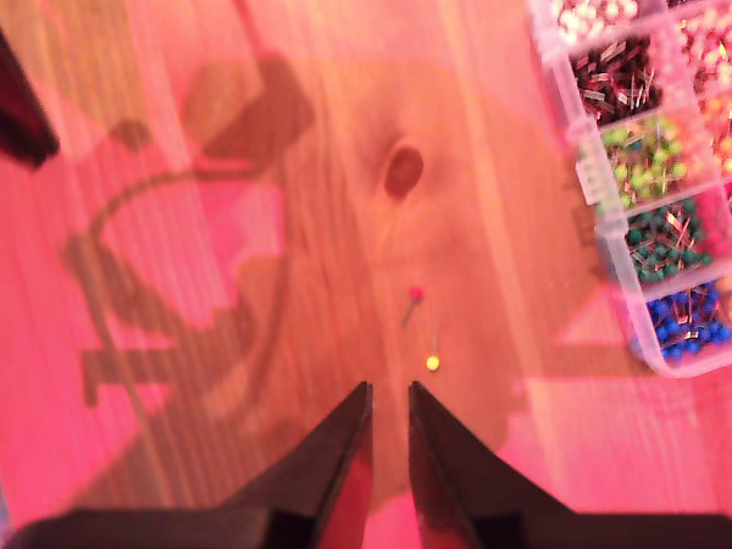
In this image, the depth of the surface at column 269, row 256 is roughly 177 millimeters.
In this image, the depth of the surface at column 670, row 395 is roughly 177 millimeters.
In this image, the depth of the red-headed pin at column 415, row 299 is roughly 177 millimeters.
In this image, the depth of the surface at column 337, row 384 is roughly 178 millimeters.
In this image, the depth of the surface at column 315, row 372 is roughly 178 millimeters.
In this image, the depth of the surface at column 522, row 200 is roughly 175 millimeters.
